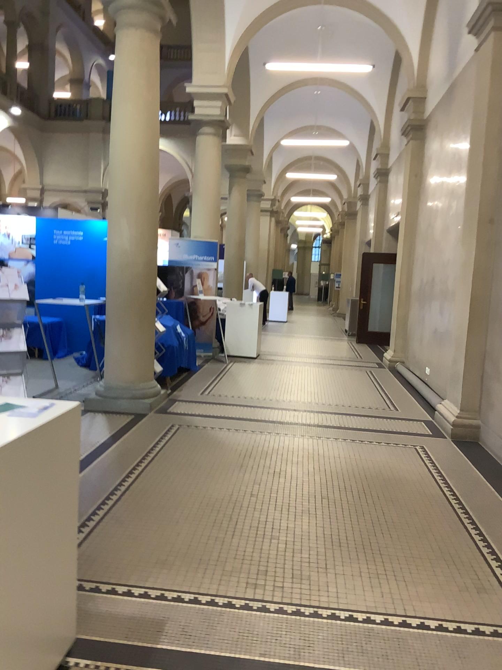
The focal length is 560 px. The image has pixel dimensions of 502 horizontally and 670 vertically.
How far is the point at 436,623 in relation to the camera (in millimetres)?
2504

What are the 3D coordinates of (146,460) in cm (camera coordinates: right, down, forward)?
(-81, 104, 437)

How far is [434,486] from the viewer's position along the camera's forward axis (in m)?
4.09

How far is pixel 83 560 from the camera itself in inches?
111

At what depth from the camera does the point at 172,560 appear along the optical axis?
2.91 meters

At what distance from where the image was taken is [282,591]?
2688 millimetres

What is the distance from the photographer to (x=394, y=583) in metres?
2.81

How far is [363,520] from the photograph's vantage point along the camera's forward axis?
11.5 feet

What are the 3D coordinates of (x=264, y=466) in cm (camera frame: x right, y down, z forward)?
(11, 109, 441)

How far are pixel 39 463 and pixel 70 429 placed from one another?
21 cm

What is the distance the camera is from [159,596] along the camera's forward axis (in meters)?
2.57

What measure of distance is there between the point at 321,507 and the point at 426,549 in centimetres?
73

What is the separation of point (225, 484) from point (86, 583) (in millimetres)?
1509

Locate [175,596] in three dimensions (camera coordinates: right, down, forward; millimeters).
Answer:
(-346, 1243, 2580)

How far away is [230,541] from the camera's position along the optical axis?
3152 millimetres
